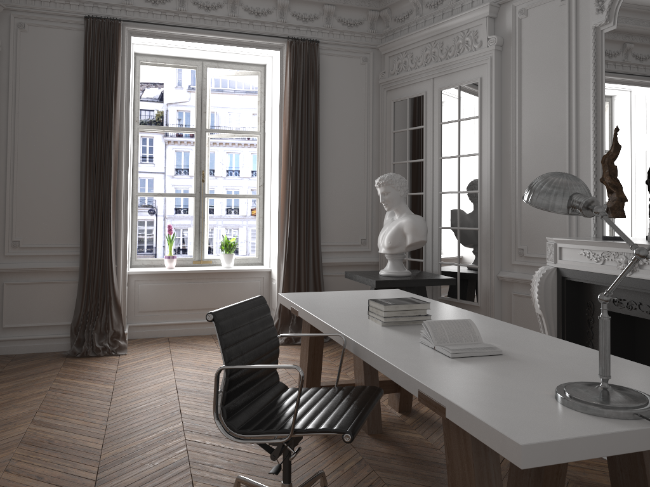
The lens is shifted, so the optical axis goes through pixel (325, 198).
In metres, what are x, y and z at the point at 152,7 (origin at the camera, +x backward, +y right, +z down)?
(-5.47, -1.69, -1.85)

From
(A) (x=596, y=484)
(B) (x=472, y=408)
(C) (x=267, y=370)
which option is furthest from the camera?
(A) (x=596, y=484)

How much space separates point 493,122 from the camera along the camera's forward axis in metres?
4.83

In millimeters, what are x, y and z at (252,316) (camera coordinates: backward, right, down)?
(-2367, -304, 502)

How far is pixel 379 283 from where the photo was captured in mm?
4627

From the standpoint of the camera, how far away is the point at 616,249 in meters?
3.39

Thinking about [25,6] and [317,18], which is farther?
[317,18]

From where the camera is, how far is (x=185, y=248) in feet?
29.6

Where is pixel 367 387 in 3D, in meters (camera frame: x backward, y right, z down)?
(-2.39, 0.18, 0.81)

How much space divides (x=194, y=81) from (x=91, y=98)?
3.98 m

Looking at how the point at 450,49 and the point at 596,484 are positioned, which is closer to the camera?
the point at 596,484

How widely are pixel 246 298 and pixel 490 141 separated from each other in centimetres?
303

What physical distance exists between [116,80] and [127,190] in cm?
105

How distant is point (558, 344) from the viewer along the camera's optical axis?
2399mm

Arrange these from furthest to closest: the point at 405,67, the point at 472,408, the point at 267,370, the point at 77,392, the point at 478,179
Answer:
the point at 405,67 → the point at 478,179 → the point at 77,392 → the point at 267,370 → the point at 472,408

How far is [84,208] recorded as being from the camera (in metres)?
5.18

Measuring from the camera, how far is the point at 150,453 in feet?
9.89

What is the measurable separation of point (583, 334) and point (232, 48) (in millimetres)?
4268

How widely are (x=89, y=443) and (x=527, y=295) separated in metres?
3.35

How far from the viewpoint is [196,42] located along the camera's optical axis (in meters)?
5.64

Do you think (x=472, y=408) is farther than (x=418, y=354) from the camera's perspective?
No

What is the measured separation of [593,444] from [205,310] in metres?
4.98

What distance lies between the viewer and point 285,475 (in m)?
2.23
